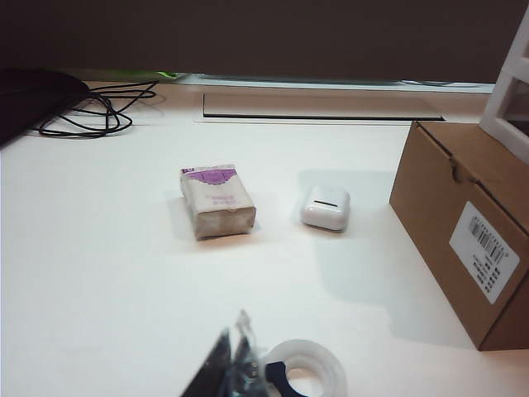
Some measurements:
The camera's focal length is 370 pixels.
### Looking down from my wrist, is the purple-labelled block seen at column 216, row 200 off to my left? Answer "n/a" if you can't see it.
Yes

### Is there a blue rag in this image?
No

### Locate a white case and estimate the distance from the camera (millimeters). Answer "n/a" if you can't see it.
column 326, row 207, 333 mm

